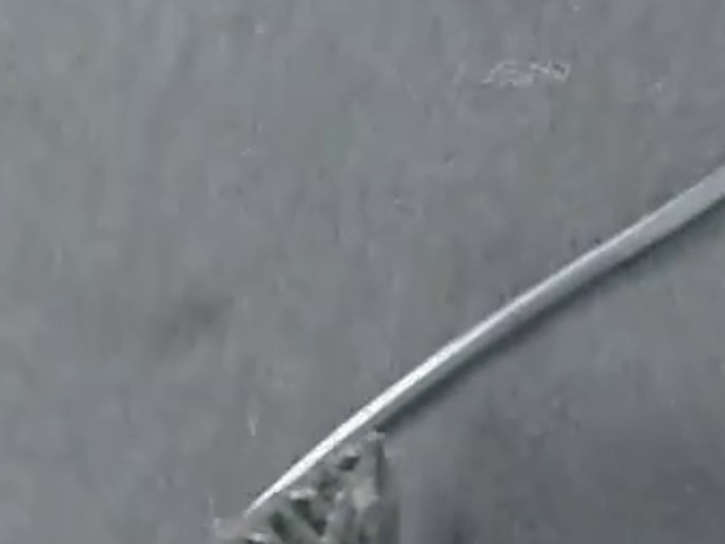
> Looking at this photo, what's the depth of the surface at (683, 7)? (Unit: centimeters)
Estimated at 15.3cm.
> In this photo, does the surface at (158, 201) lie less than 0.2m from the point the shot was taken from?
Yes
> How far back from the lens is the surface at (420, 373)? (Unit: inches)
Close to 5.7in.
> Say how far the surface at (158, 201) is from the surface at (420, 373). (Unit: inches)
They're about 1.8in apart.
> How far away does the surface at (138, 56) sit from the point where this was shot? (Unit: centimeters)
Its depth is about 15.6cm.
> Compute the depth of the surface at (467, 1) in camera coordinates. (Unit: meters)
About 0.155m from the camera.
